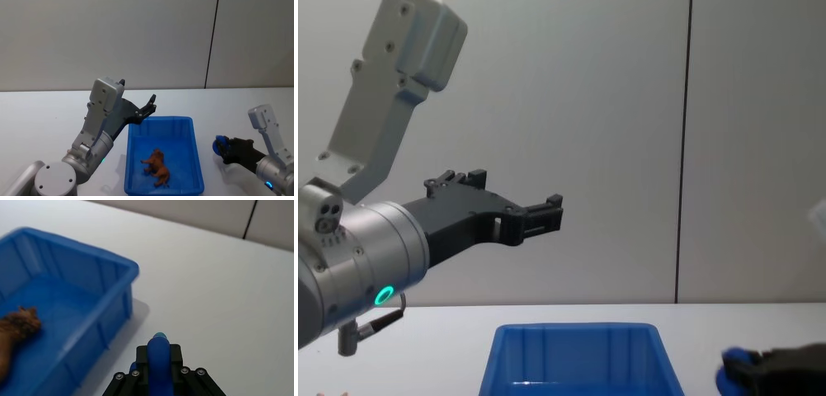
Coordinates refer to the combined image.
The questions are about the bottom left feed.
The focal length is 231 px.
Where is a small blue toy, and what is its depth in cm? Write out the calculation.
Pixel: (159, 369)
Edge pixels: (148, 366), (171, 365)
Apparent size = √((171 - 148)² + (366 - 365)²) = 23 px
True size ≈ 1.5 cm
Distance from the camera = focal length · true size / apparent size = 231 · 1.5 / 23 = 15.1 cm
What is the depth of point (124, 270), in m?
0.25
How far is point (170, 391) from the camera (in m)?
0.16
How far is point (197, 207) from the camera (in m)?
0.41
